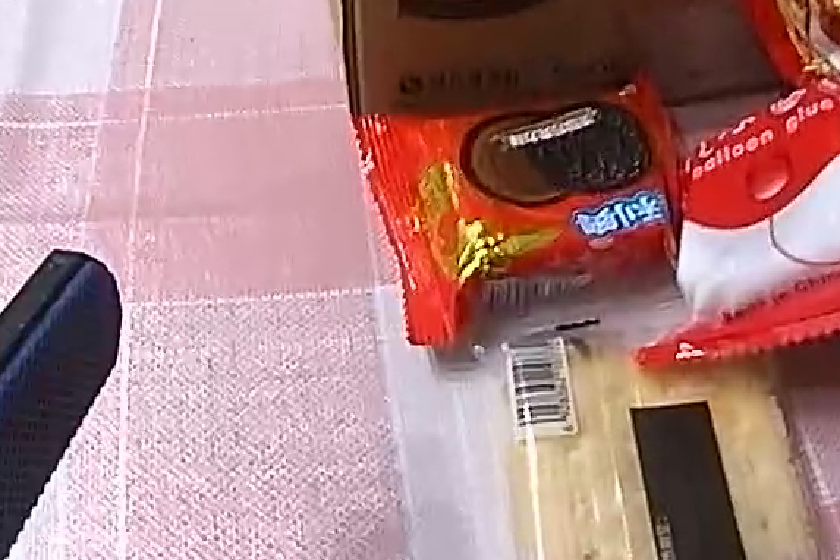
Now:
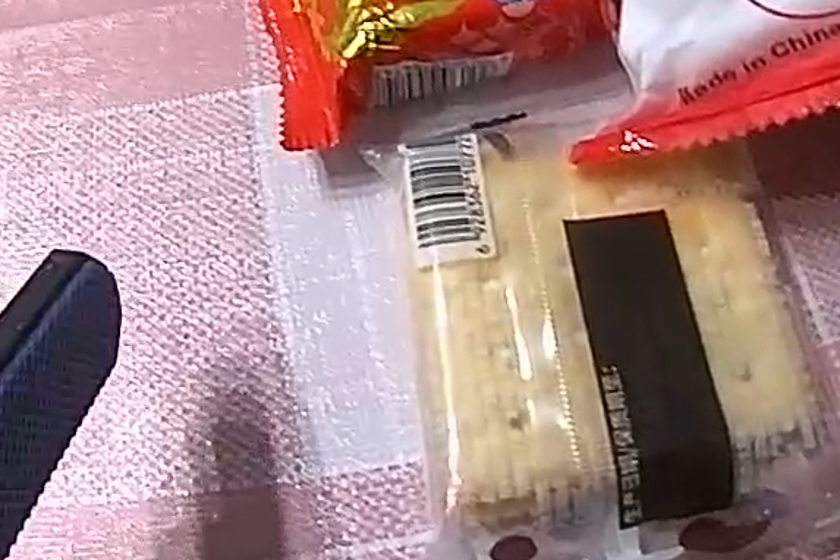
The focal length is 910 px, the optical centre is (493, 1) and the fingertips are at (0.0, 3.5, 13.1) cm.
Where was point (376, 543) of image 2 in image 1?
out of view
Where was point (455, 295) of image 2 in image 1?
[545, 461]
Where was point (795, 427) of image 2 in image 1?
out of view
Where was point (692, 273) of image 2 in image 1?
[726, 448]
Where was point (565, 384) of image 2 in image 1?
[627, 529]
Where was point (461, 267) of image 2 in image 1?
[550, 441]
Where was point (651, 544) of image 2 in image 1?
out of view
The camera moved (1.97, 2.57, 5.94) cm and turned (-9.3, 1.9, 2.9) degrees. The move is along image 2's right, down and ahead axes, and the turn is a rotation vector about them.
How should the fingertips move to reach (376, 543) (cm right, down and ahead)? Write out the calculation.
In image 1: out of view, so can't triangulate
Estimated depth ≈ 16.2 cm
Right of the camera ≈ -2.4 cm
Down from the camera ≈ 11.2 cm
From the fingertips = (right, down, depth) - fingertips = (-2.4, 11.2, 16.2) - (0.0, 3.5, 13.1) = (-2.4, 7.7, 3.1) cm
Would the fingertips close on that exact spot? no
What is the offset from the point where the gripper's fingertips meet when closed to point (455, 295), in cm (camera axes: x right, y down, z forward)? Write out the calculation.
In image 1: (545, 461)
Lens distortion: too large to triangulate
Estimated depth ≈ 17.5 cm
Right of the camera ≈ -0.8 cm
Down from the camera ≈ 5.9 cm
From the fingertips = (right, down, depth) - fingertips = (-0.8, 5.9, 17.5) - (0.0, 3.5, 13.1) = (-0.8, 2.4, 4.4) cm
Would the fingertips close on that exact spot? no
